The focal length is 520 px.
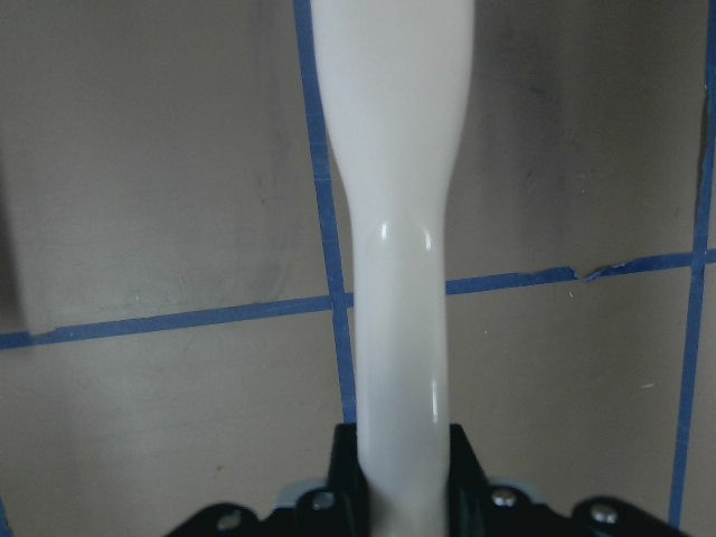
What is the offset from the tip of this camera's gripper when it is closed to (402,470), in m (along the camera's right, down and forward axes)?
(-0.002, -0.009, -0.031)

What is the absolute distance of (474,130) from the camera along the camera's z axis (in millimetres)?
306

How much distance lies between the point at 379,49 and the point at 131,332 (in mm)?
265

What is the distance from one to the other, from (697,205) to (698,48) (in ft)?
0.311

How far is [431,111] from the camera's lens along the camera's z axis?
0.418 ft

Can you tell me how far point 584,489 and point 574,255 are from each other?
7.18 inches

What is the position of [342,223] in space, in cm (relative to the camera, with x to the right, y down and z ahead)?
(-1.3, -2.6, 31.5)

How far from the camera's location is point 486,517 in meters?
0.107

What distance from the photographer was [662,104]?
12.20 inches

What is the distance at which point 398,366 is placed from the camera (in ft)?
0.422

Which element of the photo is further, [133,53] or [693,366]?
[693,366]

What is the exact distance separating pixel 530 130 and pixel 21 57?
28.7 cm

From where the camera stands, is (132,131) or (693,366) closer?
(132,131)

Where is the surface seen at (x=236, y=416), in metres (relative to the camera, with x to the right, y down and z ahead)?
(-0.085, 0.101, 0.344)

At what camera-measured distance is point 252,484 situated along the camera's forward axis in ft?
1.179

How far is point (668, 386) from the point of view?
365mm

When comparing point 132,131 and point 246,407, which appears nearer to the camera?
point 132,131

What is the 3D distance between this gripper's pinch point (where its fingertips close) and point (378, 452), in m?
0.034

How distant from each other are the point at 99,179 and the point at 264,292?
0.115 meters

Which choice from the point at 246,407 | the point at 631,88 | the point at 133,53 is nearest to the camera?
the point at 133,53

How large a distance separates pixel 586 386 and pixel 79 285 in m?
0.338

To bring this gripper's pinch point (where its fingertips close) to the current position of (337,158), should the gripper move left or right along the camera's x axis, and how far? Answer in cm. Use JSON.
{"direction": "left", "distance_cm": 1.8}

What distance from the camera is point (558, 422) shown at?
0.365 m

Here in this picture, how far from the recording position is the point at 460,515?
129 mm

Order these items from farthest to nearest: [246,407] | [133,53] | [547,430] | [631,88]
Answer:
[547,430], [246,407], [631,88], [133,53]

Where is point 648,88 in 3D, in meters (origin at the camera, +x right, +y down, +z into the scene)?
(0.169, -0.105, 0.307)

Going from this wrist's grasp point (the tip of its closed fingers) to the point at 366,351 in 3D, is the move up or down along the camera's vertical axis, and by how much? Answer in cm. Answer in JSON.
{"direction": "up", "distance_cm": 3.8}
